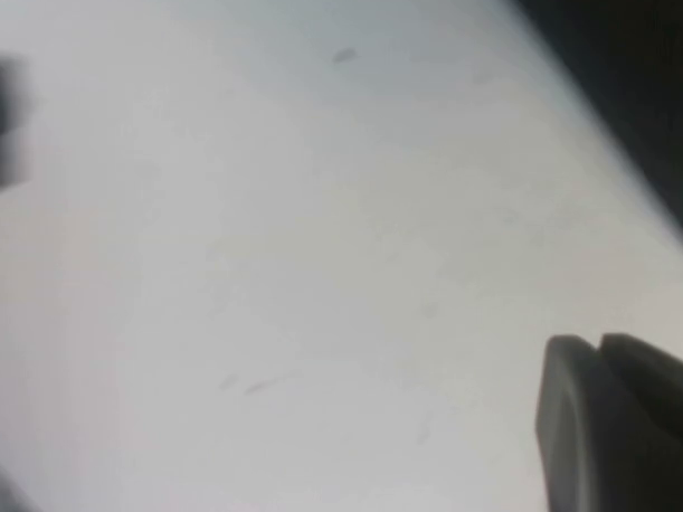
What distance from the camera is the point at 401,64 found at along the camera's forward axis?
0.222 m

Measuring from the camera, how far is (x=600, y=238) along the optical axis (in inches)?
8.32

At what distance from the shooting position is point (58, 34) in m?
0.265

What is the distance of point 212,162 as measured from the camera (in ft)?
0.830

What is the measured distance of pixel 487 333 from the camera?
0.230 m

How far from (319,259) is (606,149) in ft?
0.334

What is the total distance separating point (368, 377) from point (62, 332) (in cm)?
14.1

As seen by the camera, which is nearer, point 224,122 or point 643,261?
point 643,261

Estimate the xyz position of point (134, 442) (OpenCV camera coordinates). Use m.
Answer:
(-0.090, 0.081, 0.295)

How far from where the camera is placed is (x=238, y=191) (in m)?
0.252

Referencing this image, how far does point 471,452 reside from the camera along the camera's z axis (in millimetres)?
243

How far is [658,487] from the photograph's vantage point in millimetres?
71

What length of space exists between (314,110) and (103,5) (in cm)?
9.3

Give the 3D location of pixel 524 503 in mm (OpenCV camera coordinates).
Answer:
(65, 88, 241)

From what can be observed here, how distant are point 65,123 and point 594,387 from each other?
0.785ft

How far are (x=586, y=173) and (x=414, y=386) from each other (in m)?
0.094

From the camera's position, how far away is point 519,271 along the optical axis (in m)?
0.222

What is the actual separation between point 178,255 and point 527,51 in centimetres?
14.7

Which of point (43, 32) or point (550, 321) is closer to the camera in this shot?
point (550, 321)

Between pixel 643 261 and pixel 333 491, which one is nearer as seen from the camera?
pixel 643 261

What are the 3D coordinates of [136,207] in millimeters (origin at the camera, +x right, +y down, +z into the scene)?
(-81, -19, 268)
